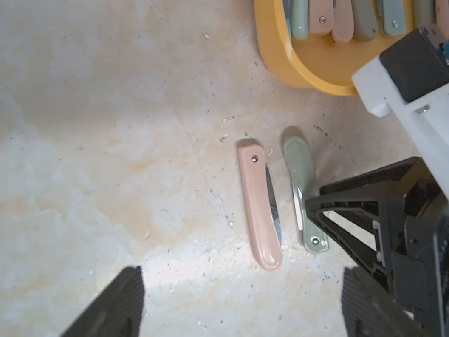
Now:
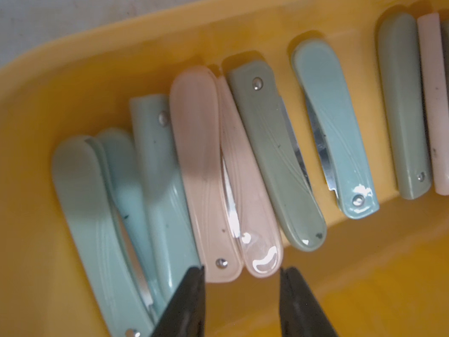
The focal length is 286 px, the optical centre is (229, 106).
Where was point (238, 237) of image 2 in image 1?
[332, 8]
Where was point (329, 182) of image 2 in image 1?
[379, 11]
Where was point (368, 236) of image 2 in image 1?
hidden
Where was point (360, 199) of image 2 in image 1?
[396, 20]
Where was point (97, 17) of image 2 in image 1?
out of view
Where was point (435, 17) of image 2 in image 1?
out of view
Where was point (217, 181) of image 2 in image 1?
out of view
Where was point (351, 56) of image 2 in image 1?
out of view
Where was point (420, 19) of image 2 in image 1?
out of view
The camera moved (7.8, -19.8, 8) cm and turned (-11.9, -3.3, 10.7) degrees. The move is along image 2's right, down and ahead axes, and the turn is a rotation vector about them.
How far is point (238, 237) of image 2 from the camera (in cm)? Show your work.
Same point in image 1: (332, 8)
Lens distortion: small, but non-square pixels can throw off triangulation
Depth ≈ 13.1 cm
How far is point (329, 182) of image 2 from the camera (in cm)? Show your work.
Same point in image 1: (379, 11)
Lens distortion: small, but non-square pixels can throw off triangulation
Depth ≈ 14.9 cm
